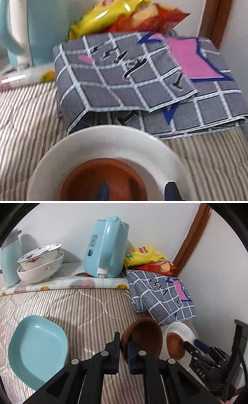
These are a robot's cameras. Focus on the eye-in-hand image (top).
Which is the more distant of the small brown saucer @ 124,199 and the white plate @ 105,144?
The white plate is deeper.
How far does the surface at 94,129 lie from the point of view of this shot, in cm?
The camera is 14.6 centimetres from the surface at 94,129.
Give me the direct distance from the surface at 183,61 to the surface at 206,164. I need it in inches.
5.9 inches
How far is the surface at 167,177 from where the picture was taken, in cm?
Estimated at 12.6 centimetres.
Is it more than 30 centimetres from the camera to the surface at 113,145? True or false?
False.
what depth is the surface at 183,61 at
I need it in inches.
Close to 9.7 inches.
